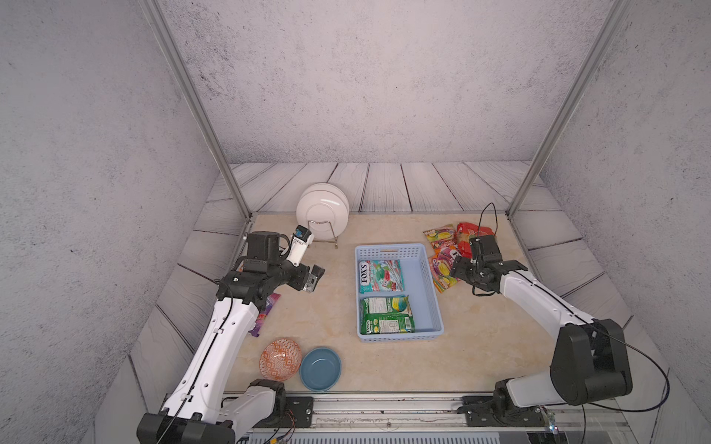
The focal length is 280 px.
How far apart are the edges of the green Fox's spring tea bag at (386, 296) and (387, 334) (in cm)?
11.7
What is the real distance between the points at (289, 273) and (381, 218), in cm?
65.2
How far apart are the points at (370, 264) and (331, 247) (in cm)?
17.8
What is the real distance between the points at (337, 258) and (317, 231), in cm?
12.9
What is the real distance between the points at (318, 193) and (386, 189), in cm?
29.9
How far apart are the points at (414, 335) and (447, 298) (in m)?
0.20
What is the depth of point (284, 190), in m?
1.18
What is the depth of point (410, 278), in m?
1.01
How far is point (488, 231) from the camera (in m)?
1.10
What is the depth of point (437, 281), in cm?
100.4
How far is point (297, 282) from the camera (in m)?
0.67
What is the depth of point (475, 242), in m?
0.73
